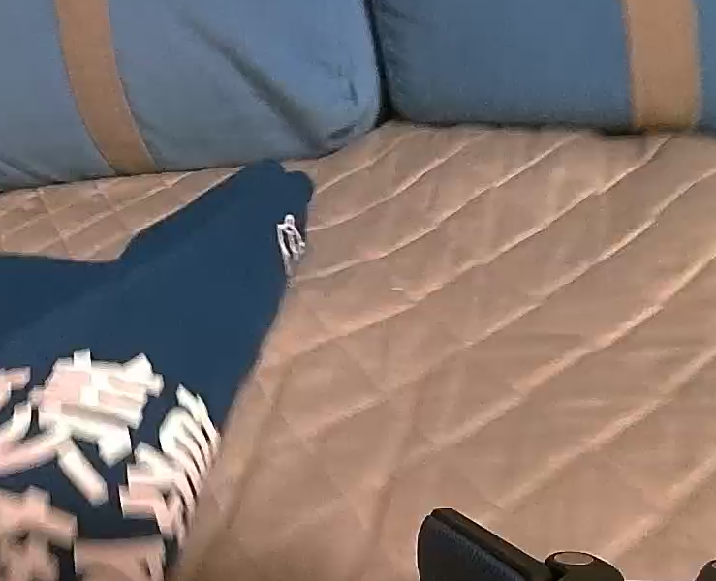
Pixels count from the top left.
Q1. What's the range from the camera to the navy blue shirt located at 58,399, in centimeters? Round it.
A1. 24 cm.

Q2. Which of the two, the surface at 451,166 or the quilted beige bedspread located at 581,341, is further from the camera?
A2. The surface at 451,166.

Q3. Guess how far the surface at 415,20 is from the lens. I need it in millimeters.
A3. 453 mm.

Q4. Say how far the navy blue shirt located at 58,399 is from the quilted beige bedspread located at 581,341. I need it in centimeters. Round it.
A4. 24 cm.

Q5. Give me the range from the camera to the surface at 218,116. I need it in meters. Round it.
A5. 0.50 m.

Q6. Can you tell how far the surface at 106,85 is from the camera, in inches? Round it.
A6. 20 in.

